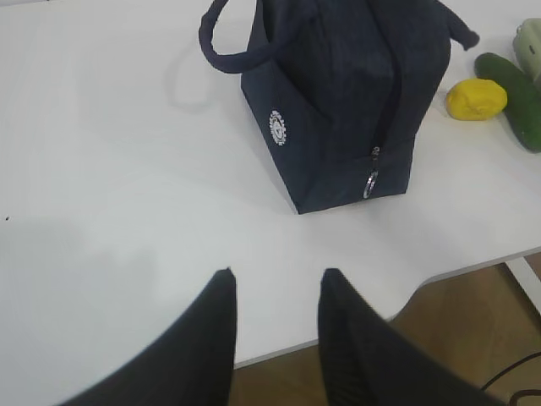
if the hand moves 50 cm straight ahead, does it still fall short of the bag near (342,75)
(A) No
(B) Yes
A
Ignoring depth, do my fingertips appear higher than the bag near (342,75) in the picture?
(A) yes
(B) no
B
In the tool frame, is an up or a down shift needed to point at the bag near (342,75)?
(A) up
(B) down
A
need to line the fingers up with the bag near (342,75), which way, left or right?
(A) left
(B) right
B
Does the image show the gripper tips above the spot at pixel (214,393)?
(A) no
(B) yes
B
